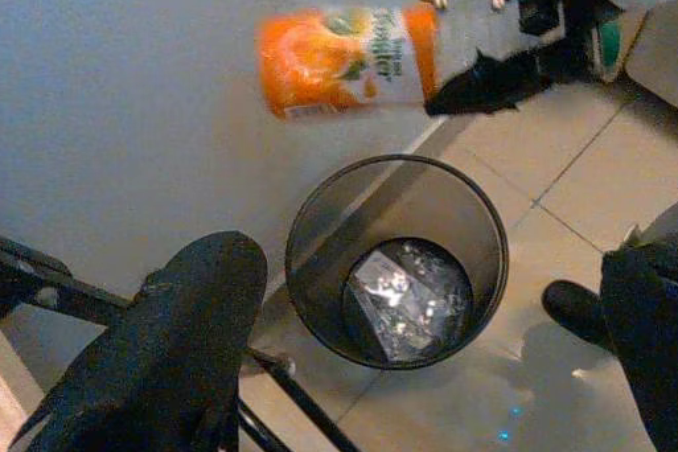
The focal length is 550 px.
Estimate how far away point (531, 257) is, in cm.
83.8
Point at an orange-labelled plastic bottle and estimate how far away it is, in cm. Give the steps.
Pixel: (353, 60)
Edges: (256, 69), (438, 48)
Size in pixels = √((438 − 256)² + (69 − 48)²) = 183 px
True size ≈ 9.1 cm
Depth = focal length × true size ÷ size in pixels = 550 × 9.1 ÷ 183 = 27.3 cm
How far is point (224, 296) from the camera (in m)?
0.09
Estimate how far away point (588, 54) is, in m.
0.20
